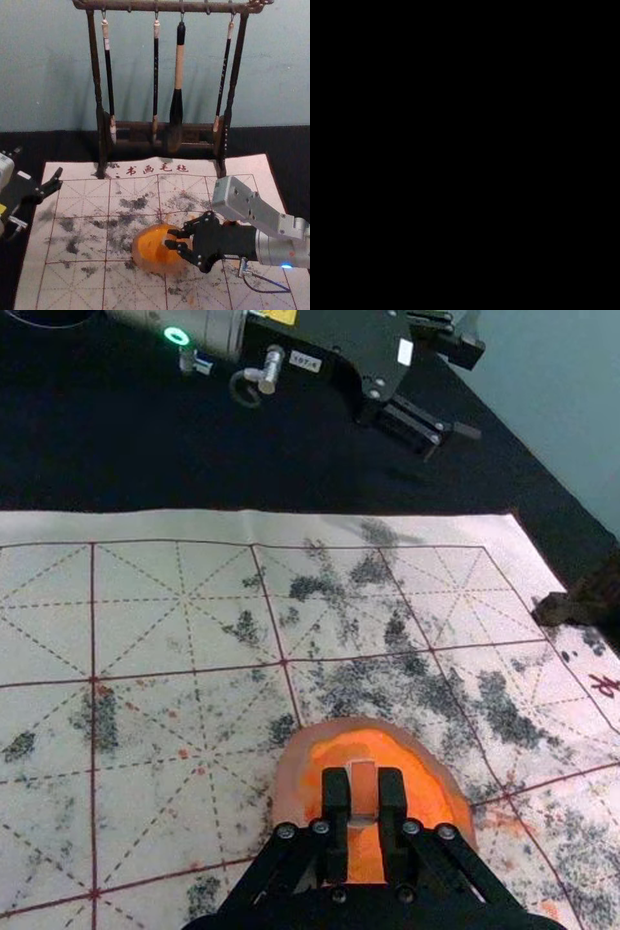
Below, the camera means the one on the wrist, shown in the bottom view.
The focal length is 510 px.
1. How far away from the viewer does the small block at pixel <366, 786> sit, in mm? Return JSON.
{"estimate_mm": 152}
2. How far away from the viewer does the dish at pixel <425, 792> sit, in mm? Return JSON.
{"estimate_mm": 236}
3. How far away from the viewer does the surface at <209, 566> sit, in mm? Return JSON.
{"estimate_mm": 327}
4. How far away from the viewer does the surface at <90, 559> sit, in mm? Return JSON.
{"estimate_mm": 309}
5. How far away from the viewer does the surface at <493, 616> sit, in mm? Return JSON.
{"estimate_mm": 357}
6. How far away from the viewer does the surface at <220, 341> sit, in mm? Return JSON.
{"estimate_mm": 287}
